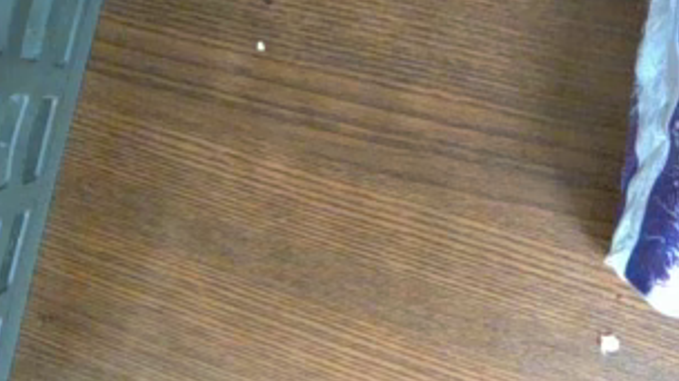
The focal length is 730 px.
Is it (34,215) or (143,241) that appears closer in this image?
(34,215)

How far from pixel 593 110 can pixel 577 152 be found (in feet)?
0.048

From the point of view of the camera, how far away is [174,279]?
26.6cm

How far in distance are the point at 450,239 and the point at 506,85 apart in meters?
0.055

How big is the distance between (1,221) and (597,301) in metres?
0.195

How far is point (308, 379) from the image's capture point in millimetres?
264

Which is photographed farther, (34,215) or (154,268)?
(154,268)

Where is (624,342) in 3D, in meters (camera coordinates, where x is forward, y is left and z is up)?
(0.254, -0.093, -0.050)

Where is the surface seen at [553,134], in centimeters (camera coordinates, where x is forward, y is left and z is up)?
(25.2, -7.0, 1.9)

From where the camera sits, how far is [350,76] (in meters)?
0.257

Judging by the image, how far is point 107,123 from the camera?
26.5 cm

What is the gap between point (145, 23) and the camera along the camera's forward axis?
26.2 centimetres

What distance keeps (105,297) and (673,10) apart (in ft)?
0.689

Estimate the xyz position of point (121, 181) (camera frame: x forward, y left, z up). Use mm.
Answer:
(265, 83, 3)

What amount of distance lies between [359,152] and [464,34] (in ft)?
0.175

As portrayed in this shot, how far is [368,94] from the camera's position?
0.257 metres

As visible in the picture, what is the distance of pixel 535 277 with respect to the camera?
25.5 centimetres

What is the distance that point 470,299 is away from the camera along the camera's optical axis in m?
0.258

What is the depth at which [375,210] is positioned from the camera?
0.848ft

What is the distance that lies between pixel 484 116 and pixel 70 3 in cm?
14.3
